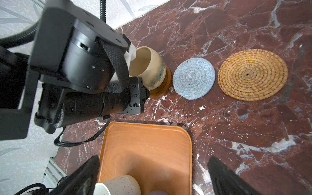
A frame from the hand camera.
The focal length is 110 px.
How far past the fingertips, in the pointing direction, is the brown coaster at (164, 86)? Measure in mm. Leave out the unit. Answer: 236
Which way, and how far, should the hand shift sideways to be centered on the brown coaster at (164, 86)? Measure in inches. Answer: right: 1.6
